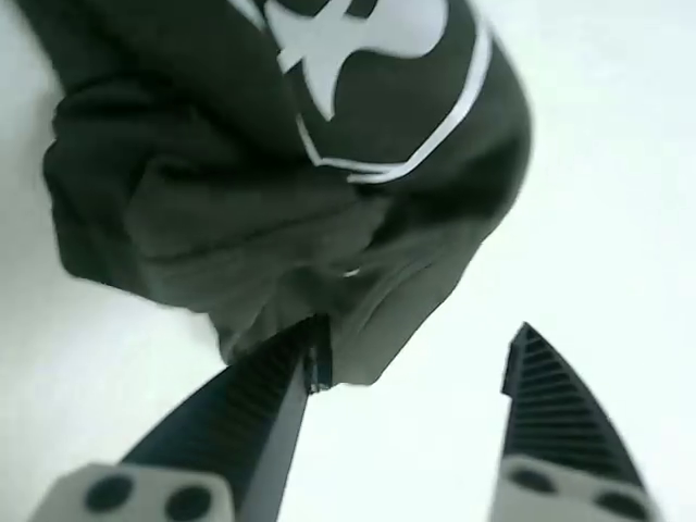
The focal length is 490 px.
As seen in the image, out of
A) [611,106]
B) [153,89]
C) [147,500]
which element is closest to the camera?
[147,500]

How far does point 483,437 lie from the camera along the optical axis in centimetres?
21.6

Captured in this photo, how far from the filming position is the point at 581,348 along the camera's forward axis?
213 millimetres

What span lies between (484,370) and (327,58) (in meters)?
0.138

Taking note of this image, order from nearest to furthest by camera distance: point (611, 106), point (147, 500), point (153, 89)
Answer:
point (147, 500), point (153, 89), point (611, 106)

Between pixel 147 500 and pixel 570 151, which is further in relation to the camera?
pixel 570 151

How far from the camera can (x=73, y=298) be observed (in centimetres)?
17.7

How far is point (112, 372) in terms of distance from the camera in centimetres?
18.5

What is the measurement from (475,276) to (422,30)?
93mm

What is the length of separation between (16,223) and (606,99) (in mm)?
217

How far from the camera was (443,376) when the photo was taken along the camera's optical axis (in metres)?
0.206

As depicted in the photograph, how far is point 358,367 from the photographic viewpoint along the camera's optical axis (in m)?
0.195

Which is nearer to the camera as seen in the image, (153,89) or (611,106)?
(153,89)

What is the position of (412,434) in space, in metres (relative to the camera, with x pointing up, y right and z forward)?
(-0.077, 0.030, 0.210)

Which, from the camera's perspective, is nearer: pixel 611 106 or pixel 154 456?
pixel 154 456

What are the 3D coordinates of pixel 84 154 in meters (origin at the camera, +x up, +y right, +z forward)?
(0.030, -0.077, 0.149)

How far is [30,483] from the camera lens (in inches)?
7.51

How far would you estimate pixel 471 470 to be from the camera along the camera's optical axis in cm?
21.9

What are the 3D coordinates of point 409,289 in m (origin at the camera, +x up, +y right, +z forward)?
(-0.014, 0.026, 0.187)

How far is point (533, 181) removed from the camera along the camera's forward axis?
0.191m

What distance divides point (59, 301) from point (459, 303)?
150mm

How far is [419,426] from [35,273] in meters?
0.159

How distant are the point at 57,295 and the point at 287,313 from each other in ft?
0.267
